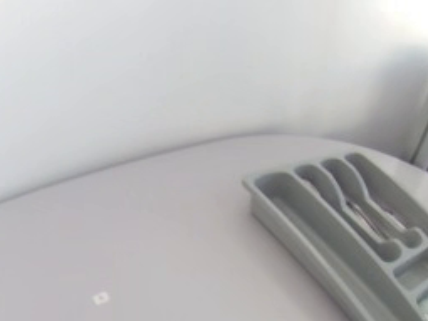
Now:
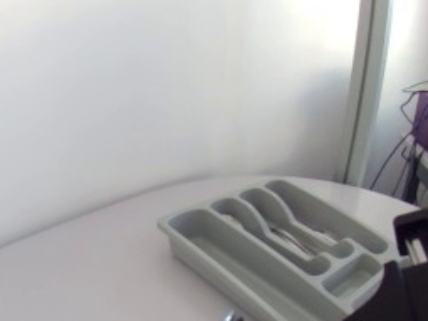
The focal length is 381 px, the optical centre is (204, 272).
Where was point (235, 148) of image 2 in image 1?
[311, 108]
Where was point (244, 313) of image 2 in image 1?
[317, 285]
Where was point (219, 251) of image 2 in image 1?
[294, 216]
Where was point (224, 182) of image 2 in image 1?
[297, 141]
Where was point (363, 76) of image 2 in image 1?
out of view
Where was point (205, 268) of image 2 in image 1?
[285, 235]
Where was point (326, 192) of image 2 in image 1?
[393, 168]
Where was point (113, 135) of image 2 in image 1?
[198, 79]
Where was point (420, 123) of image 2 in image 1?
out of view
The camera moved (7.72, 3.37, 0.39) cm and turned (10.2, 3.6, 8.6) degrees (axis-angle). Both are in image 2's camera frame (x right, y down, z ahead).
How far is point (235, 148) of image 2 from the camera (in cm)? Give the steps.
In image 1: (311, 108)
Lens distortion: too large to triangulate
Depth by eye ≈ 90.0 cm
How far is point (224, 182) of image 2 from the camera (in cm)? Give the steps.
In image 1: (297, 141)
Lens distortion: too large to triangulate
Depth by eye ≈ 81.7 cm
